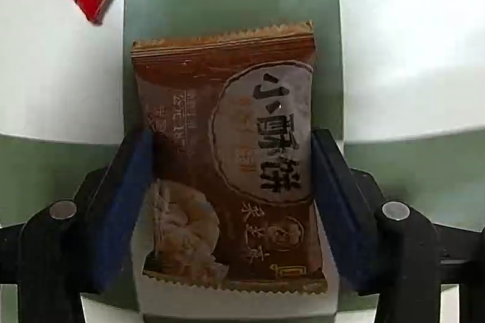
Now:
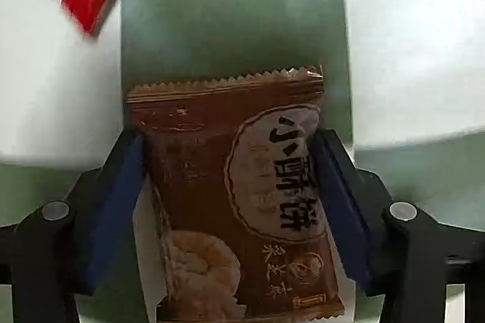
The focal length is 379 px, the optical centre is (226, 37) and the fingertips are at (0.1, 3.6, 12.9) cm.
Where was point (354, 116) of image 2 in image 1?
[345, 111]
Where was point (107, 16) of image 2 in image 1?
[111, 3]
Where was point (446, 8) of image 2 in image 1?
[440, 9]
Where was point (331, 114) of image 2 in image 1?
[322, 107]
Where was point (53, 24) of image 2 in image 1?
[59, 8]
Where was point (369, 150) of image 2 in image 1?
[359, 145]
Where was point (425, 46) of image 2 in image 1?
[418, 45]
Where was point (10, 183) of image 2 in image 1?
[12, 156]
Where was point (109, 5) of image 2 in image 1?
out of view
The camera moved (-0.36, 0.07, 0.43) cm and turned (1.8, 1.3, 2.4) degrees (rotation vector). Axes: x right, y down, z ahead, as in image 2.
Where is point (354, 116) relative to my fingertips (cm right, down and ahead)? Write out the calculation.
In image 1: (345, 111)
Lens distortion: too large to triangulate
Depth ≈ 11.2 cm
Right of the camera ≈ 4.0 cm
Down from the camera ≈ 2.5 cm
From the fingertips = (right, down, depth) - fingertips = (4.0, 2.5, 11.2) - (0.1, 3.6, 12.9) = (3.9, -1.1, -1.7) cm
Is that point where the fingertips would close? maybe
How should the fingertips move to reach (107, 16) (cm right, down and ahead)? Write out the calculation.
In image 1: (111, 3)
Lens distortion: small
With the camera's turn undone = (111, 3) rotated by (-1.8, -1.3, -2.4) degrees = (101, 20)
Parallax in x = 101 - 107 = -6 px, too small to triangulate
Depth ≈ 12.9 cm
Right of the camera ≈ -4.2 cm
Down from the camera ≈ -0.7 cm
From the fingertips = (right, down, depth) - fingertips = (-4.2, -0.7, 12.9) - (0.1, 3.6, 12.9) = (-4.3, -4.3, 0.0) cm
Is that point where the fingertips would close? no
